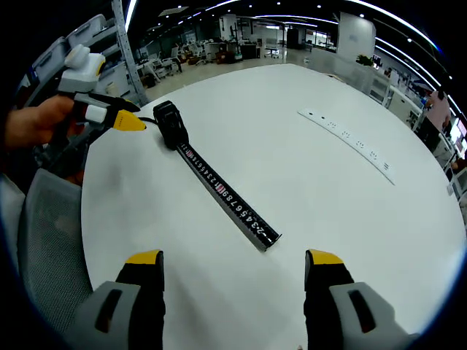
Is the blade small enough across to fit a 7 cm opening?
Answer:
yes
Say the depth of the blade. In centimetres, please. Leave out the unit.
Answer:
20.3
